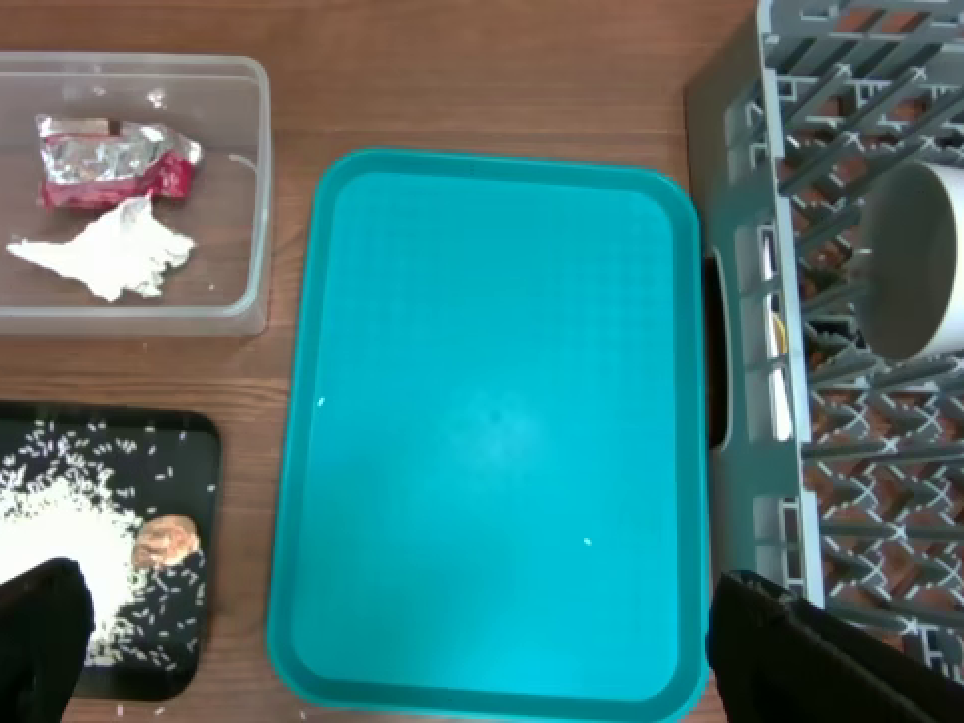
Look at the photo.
<question>how far ahead along the gripper direction is the small white cup at (950, 229)
Answer in cm. No need to be exact. Answer in a sentence.</question>
<answer>Looking down the gripper's axis, the fingertips are behind the small white cup at (950, 229) by 26 cm.</answer>
<question>Sideways adjustment for the small white cup at (950, 229)? Answer in cm. No need to be exact. Answer in a sentence.</question>
<answer>The horizontal offset in the image from the tool tip to the small white cup at (950, 229) is 29 cm right.</answer>
